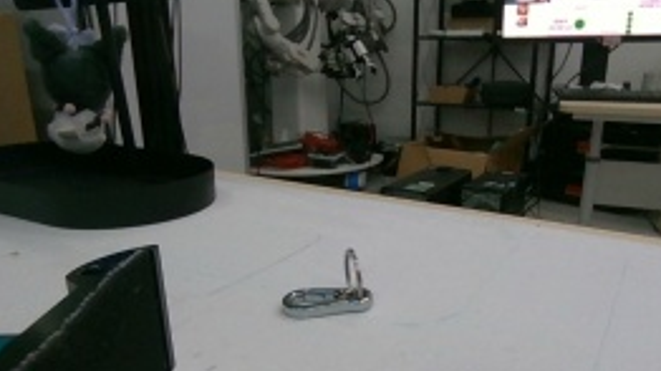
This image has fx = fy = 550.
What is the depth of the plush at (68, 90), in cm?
53.1
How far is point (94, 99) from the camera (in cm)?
53.2
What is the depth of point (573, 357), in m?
0.248
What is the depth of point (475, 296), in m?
0.309
